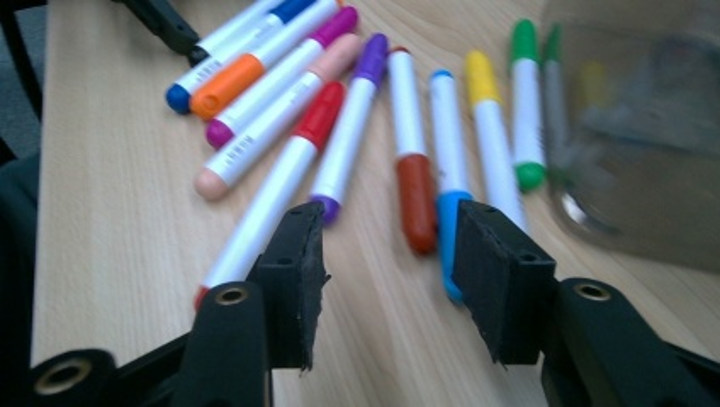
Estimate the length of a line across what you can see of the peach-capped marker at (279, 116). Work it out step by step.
Actual span: about 1.4 cm
Endpoints: (268, 106), (288, 124)
Span in pixels = sqrt((288 - 268)^2 + (124 - 106)^2) = 27 px
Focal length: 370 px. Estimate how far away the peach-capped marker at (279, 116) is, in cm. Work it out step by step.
Distance = focal length * actual span / span in pixels = 370 * 1.4 / 27 = 19.2 cm
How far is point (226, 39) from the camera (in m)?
0.220
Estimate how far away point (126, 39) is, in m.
0.242
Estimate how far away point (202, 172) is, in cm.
17.1
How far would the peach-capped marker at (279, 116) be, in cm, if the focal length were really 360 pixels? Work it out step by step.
Distance = focal length * actual span / span in pixels = 360 * 1.4 / 27 = 18.7 cm
